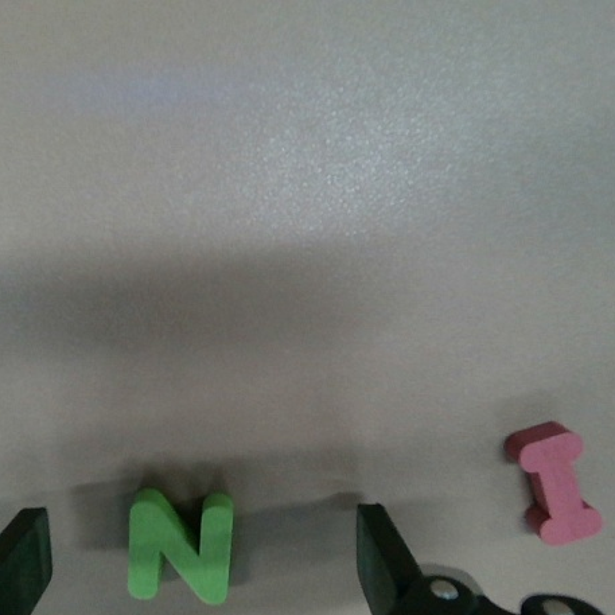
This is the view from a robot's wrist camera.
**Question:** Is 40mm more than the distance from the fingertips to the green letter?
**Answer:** Yes

